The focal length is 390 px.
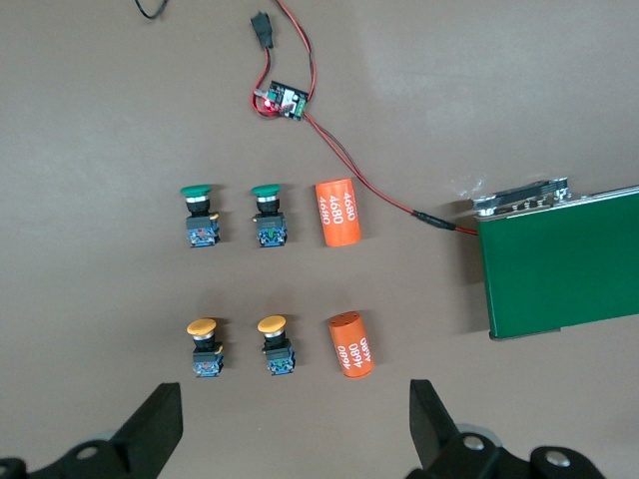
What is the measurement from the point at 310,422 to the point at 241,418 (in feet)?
0.348

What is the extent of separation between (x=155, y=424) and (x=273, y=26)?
1.550 feet

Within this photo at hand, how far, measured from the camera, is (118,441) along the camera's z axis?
11.3 cm

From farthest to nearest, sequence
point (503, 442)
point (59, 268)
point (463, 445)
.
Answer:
point (503, 442) > point (59, 268) > point (463, 445)

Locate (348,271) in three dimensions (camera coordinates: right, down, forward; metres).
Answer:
(0.036, 0.039, 0.536)

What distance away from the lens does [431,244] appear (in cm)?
52.2

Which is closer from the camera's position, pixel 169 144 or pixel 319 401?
pixel 169 144

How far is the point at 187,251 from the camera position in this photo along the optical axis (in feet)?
1.758

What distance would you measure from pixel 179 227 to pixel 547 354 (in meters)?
0.551

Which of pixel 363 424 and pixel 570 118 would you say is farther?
pixel 363 424

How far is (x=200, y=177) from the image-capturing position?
51.3cm

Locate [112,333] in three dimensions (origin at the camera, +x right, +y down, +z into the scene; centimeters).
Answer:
(-31.0, 13.2, 56.5)

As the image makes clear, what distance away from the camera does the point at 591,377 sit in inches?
21.94

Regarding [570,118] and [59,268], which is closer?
[570,118]

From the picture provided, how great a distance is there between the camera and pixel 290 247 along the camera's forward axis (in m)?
0.531

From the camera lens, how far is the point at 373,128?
19.38 inches

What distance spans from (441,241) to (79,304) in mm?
523

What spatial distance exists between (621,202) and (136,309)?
634 millimetres

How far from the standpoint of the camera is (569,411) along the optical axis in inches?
22.46

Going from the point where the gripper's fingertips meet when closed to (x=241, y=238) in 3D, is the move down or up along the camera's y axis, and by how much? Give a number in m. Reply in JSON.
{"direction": "up", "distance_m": 0.070}

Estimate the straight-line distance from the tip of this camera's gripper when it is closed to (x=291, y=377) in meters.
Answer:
0.433

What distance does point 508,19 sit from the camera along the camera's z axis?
45.9cm

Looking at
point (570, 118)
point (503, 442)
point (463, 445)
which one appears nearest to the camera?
point (463, 445)

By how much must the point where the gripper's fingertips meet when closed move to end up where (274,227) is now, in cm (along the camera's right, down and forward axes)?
(-5.2, -8.4, 33.0)

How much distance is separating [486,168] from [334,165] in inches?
7.72

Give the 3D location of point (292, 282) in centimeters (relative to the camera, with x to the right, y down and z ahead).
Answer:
(-4.3, 5.5, 54.2)

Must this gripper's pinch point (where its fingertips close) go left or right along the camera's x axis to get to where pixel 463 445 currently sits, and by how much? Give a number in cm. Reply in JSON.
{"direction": "right", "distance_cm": 4.8}
